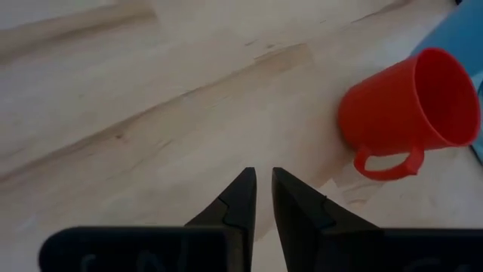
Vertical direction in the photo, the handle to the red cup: up.
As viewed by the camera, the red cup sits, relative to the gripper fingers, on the right.
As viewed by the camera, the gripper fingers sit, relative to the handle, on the left.
